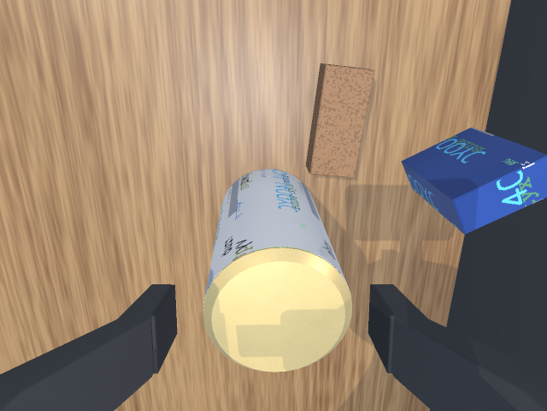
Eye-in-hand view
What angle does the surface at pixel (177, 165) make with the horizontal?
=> 0°
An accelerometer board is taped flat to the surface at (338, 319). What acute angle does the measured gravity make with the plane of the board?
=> 90°
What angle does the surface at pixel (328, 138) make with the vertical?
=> 90°
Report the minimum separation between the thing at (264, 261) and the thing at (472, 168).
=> 6.7 centimeters
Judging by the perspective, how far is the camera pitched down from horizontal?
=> 68°
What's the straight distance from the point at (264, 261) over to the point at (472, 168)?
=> 13.8 centimeters
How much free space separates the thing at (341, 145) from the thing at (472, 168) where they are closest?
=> 3.7 centimeters
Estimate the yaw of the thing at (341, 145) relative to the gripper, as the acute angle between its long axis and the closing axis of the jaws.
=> 84°
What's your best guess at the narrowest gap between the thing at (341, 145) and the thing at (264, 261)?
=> 1.0 centimeters
